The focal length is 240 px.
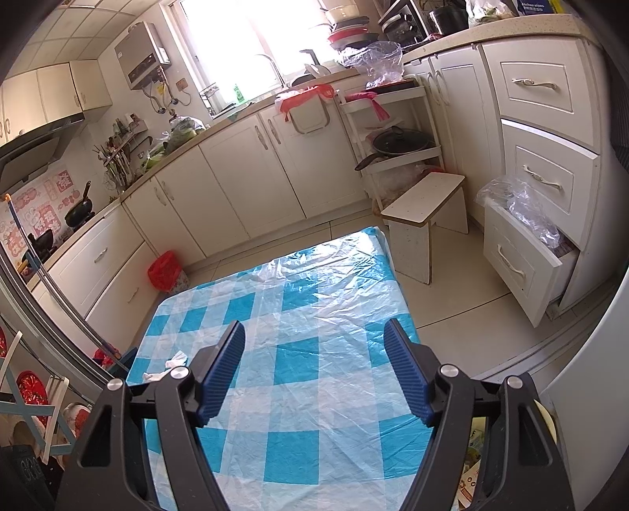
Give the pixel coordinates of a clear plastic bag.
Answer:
(526, 220)

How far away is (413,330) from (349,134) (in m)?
1.069

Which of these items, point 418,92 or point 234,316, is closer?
point 234,316

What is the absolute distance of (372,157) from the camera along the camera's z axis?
0.898m

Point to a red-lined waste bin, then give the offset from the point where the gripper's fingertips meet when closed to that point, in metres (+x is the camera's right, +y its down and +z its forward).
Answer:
(167,273), offset (-0.921, 0.024, 1.183)

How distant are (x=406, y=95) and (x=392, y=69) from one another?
0.121 meters

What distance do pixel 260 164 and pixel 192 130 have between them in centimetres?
46.4

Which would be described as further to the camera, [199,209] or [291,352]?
[199,209]

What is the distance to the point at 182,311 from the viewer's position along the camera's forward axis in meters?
0.427

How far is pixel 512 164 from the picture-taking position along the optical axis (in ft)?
1.475

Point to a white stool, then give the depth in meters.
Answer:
[426, 214], 0.662 meters

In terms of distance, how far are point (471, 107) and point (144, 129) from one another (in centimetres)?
210.1

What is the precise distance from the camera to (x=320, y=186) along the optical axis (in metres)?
1.225

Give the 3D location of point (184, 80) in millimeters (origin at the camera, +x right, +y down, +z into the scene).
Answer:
(-947, -1337, 1193)

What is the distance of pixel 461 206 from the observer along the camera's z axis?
816mm

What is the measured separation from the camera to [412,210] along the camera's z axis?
0.706 m

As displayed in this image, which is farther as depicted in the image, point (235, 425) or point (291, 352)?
point (291, 352)

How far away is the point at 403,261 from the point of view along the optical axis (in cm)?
83.1

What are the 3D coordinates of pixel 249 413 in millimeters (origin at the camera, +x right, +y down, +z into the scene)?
(-71, 163, 221)

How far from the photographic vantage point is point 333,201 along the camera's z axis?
1.278 meters
